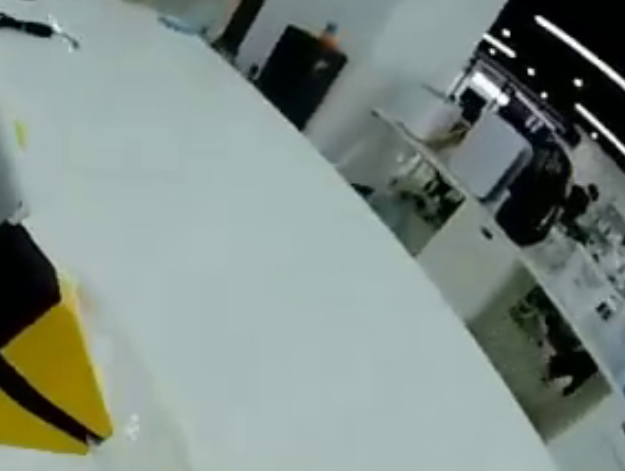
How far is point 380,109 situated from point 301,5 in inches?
33.50

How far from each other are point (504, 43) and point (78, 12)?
5269mm

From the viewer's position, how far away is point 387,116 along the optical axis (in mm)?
2571

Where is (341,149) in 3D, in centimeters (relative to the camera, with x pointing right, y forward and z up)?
(17.8, 269.6, 49.6)

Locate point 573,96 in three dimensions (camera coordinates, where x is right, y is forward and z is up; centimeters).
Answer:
(309.2, 461.9, 155.4)

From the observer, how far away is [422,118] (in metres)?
2.37

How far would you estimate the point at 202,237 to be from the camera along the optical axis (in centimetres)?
62.1

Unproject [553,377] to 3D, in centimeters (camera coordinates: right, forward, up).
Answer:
(218.6, 359.7, -117.2)

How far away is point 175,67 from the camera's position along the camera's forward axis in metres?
1.13

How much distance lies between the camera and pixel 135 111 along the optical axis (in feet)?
2.63

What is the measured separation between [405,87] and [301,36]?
2.146 ft

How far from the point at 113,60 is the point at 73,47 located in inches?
3.88

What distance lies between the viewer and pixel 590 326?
6.218 ft

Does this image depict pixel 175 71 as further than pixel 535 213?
No

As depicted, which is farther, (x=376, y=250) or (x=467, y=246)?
(x=467, y=246)

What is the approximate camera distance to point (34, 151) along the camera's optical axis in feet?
1.76

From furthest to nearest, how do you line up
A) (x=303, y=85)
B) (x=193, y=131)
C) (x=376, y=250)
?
(x=303, y=85) → (x=376, y=250) → (x=193, y=131)

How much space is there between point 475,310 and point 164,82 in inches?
68.68

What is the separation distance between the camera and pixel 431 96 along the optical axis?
233.9 cm

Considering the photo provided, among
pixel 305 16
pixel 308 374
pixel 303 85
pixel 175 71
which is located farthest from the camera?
pixel 305 16

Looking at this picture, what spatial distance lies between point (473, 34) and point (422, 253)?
1489 mm

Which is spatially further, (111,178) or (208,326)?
(111,178)

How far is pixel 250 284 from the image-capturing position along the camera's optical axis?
0.61m
